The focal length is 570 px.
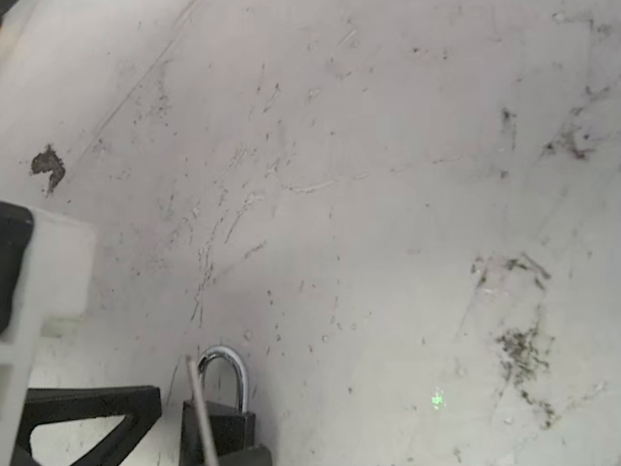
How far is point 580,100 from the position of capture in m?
0.183

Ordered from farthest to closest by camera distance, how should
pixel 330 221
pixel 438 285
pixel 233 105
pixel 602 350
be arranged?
pixel 233 105, pixel 330 221, pixel 438 285, pixel 602 350

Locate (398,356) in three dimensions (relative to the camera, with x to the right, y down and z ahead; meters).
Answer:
(0.028, 0.039, 0.201)

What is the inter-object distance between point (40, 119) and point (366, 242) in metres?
0.215

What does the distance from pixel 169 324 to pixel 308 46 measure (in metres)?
0.127

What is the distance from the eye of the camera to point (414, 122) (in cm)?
20.6

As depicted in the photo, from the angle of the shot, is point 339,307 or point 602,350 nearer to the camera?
point 602,350

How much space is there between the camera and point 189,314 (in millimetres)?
245

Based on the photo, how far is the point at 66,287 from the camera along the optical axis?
0.449 feet

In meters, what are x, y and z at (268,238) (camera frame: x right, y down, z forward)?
(-0.019, 0.002, 0.229)

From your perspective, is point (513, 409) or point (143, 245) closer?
point (513, 409)

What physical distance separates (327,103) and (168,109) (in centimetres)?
8.4

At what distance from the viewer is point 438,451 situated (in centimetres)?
19.2

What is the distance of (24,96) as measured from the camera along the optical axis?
1.052ft

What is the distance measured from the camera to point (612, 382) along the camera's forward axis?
172 millimetres

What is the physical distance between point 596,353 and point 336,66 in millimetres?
126

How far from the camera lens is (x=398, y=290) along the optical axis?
0.203 meters
